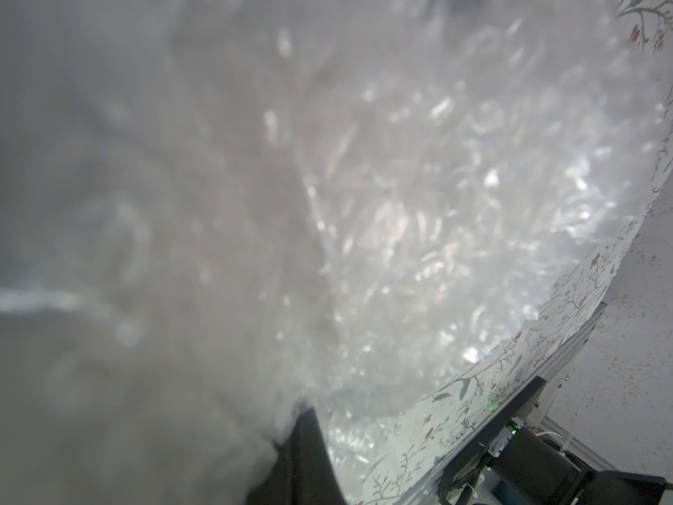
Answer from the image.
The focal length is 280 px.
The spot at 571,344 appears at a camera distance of 18.0 in.
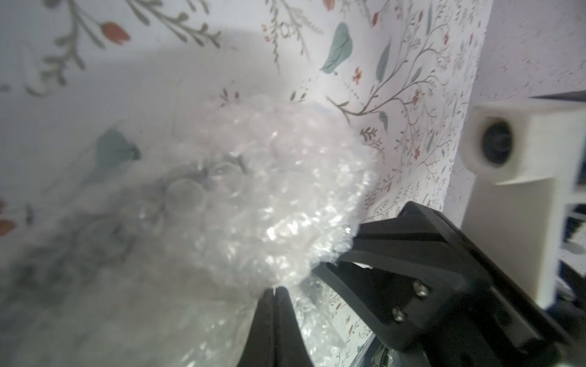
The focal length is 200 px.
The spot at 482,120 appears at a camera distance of 3.6 in.
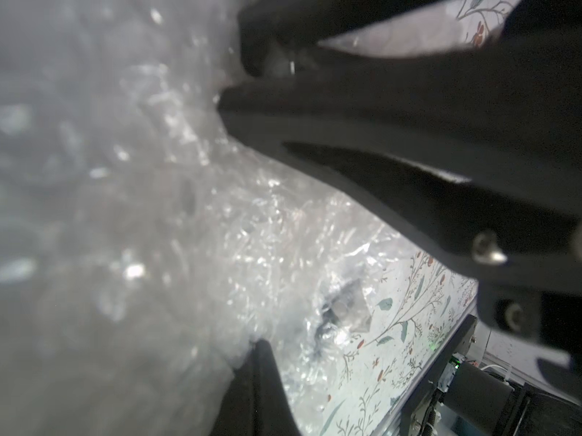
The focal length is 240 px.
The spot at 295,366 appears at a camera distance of 4.7 in.
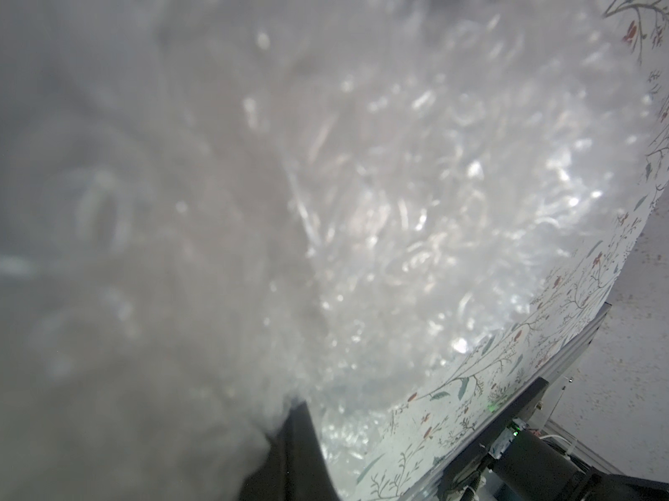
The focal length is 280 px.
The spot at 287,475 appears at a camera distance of 2.6 in.
